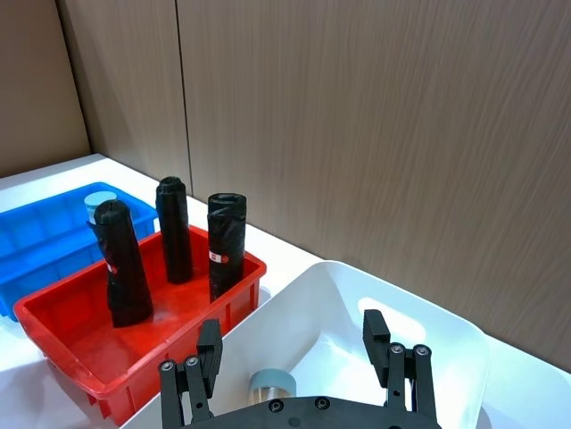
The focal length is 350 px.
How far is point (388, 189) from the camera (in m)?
0.483
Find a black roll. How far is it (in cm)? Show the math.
Position in the image: (227, 207)
Edge pixels: (209, 247), (244, 247)
Span in pixels = 244 − 209 = 35 px
Actual span ≈ 4.3 cm
Depth = focal length × actual span ÷ span in pixels = 350 × 4.3 ÷ 35 = 43.0 cm
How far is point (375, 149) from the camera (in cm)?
47.4
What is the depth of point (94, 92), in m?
0.840
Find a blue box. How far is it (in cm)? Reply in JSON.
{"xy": [48, 241], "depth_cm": 59.2}
